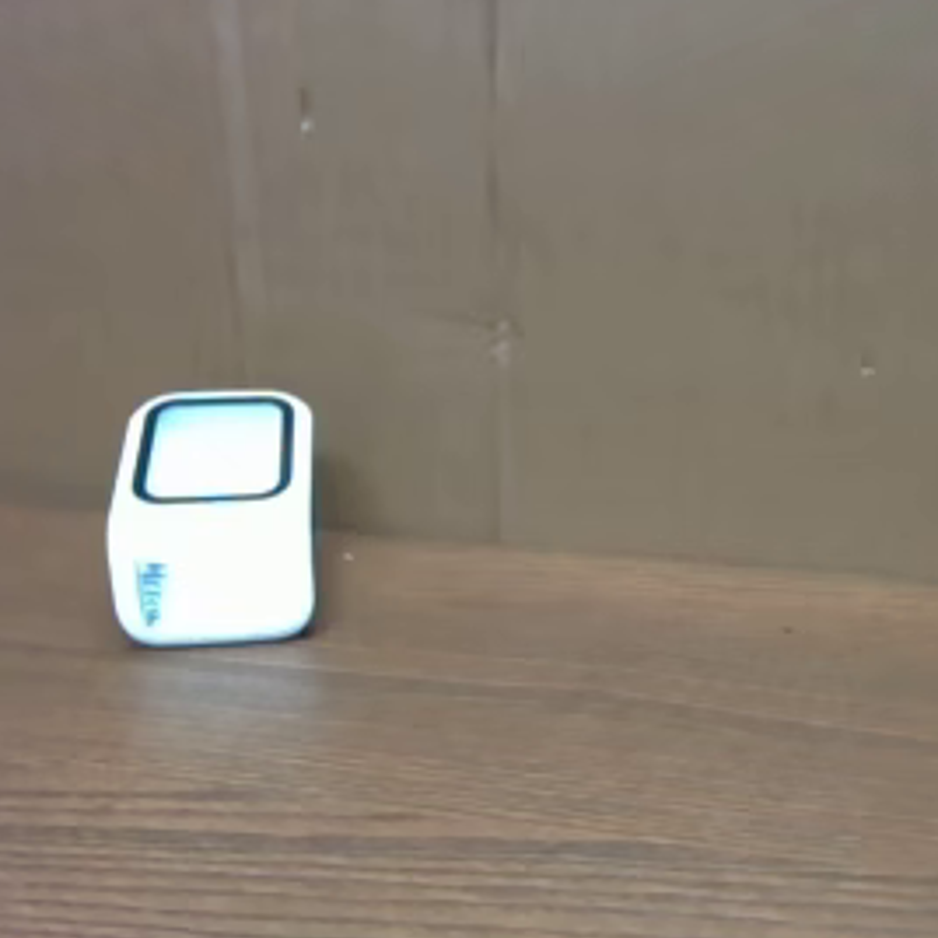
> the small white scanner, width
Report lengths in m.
0.088 m
